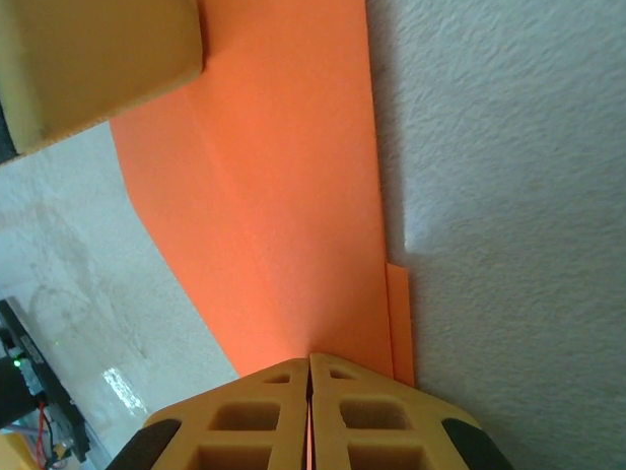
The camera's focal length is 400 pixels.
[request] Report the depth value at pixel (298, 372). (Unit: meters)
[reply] about 0.082 meters
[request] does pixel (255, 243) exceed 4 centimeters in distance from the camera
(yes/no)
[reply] yes
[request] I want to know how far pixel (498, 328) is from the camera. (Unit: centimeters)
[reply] about 6.1 centimeters
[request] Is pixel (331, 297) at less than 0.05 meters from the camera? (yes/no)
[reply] no
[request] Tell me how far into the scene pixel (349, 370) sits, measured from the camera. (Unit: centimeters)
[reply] about 8.3 centimeters
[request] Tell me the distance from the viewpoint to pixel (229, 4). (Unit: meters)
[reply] about 0.072 meters
